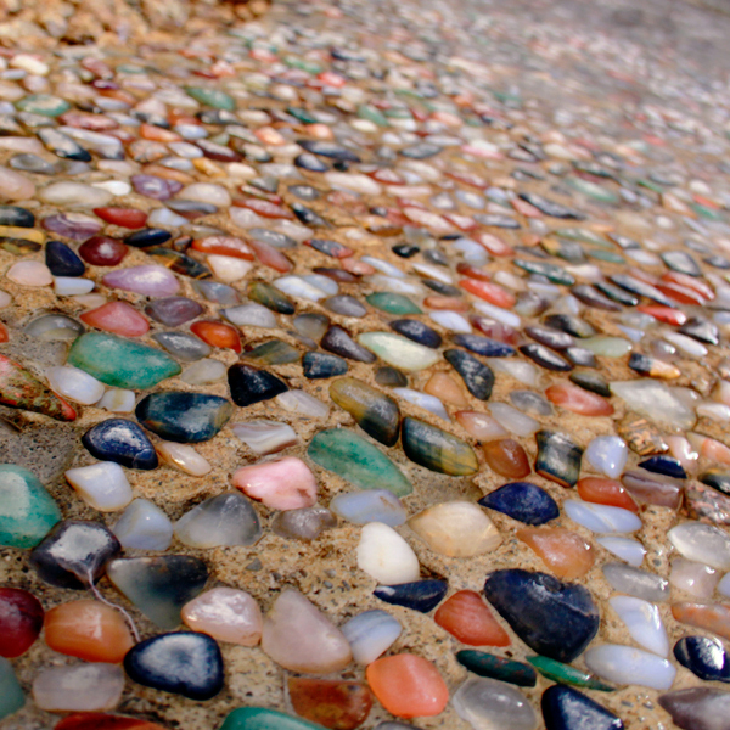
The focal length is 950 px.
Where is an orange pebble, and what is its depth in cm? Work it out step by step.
Position in the image: (88, 632)
Edges: (45, 621), (133, 643)
Size in pixels = √((133 - 45)² + (643 - 621)²) = 91 px
Real size ≈ 2.0 cm
Distance from the camera = focal length · real size / size in pixels = 950 · 2.0 / 91 = 20.9 cm
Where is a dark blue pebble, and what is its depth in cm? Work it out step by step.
Position in the image: (544, 611)
Edges: (487, 577), (591, 639)
Size in pixels = √((591 - 487)² + (639 - 577)²) = 121 px
Real size ≈ 3.0 cm
Distance from the camera = focal length · real size / size in pixels = 950 · 3.0 / 121 = 23.6 cm
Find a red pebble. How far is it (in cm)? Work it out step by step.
Position in the image: (104, 723)
Edges: (60, 722), (163, 728)
Size in pixels = √((163 - 60)² + (728 - 722)²) = 103 px
Real size ≈ 2.1 cm
Distance from the camera = focal length · real size / size in pixels = 950 · 2.1 / 103 = 19.4 cm
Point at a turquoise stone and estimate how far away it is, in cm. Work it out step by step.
Position in the image: (122, 361)
Edges: (71, 349), (179, 374)
Size in pixels = √((179 - 71)² + (374 - 349)²) = 111 px
Real size ≈ 3.2 cm
Distance from the camera = focal length · real size / size in pixels = 950 · 3.2 / 111 = 27.4 cm
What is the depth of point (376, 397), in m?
0.283
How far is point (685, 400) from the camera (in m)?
0.324
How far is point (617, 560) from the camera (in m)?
0.255
